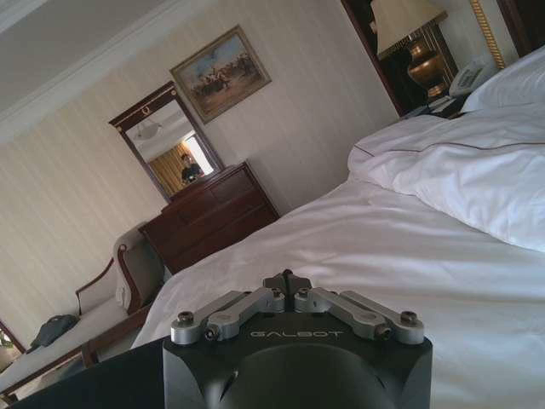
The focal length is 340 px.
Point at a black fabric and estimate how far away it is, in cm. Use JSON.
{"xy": [60, 324], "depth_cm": 323.4}
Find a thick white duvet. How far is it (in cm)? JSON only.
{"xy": [368, 239], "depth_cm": 82.8}
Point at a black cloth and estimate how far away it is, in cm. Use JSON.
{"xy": [190, 174], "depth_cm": 341.3}
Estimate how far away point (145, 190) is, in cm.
347.1
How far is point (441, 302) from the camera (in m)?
0.52
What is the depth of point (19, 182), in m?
3.40
